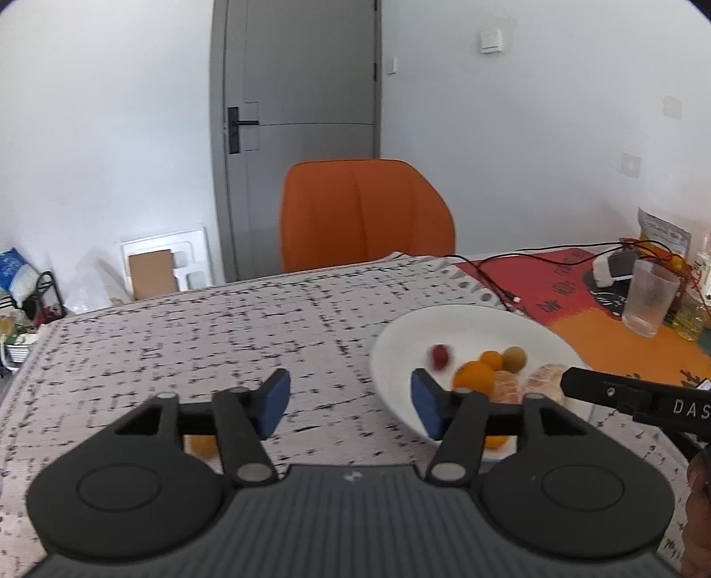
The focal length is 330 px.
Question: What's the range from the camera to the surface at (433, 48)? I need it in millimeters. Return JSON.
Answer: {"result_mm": 1074}

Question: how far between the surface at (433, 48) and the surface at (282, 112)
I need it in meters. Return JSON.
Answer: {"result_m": 0.780}

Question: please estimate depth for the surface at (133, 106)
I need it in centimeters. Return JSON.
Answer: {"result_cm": 111.5}

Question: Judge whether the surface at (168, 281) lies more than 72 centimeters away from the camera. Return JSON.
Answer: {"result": true}

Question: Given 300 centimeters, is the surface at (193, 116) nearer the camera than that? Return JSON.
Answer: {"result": true}

